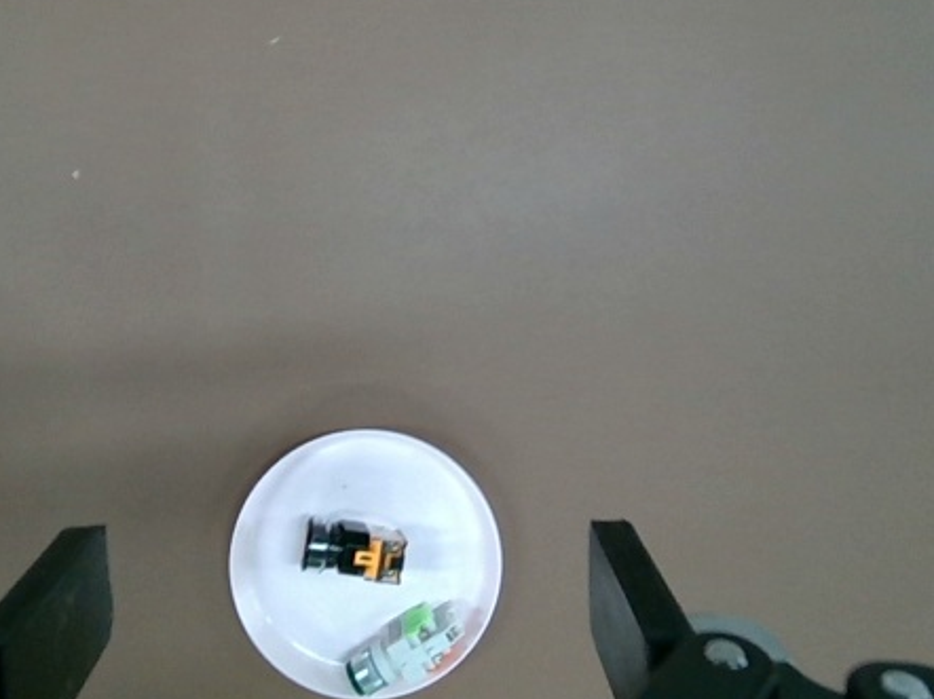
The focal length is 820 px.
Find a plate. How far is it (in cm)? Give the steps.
Location: (275, 495)
Endpoints: (229, 565), (501, 565)
Apparent span = 501 - 229 = 272 px
Actual span: about 18.6 cm
Depth = focal length * actual span / apparent span = 820 * 18.6 / 272 = 56.1 cm
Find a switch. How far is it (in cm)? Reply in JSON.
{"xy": [402, 655], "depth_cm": 53.5}
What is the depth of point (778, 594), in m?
0.572
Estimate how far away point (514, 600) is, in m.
0.570
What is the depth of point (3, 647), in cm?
11.3
